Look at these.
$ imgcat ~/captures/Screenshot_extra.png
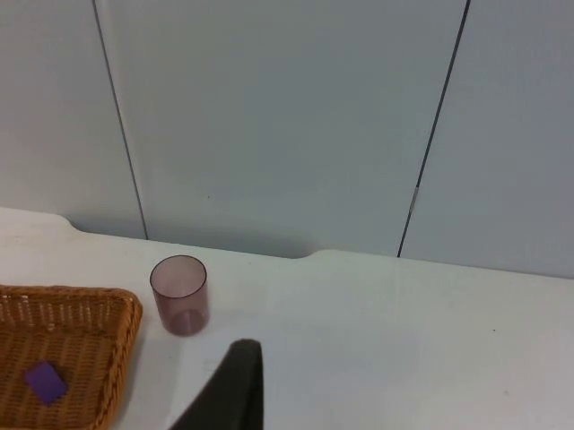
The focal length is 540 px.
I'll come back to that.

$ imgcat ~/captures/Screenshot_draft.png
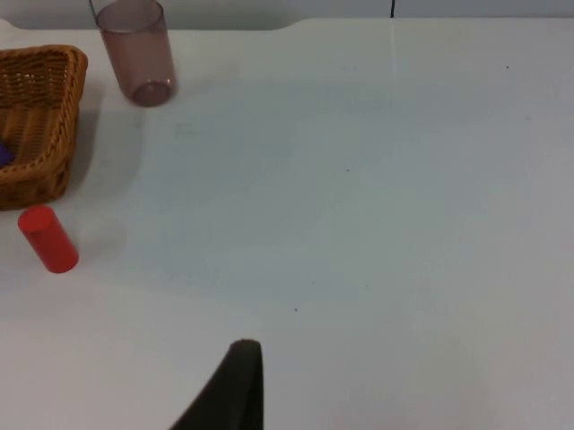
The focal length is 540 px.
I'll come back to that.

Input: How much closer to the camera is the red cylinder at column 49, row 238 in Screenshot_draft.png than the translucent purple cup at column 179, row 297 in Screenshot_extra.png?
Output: 21.0 centimeters
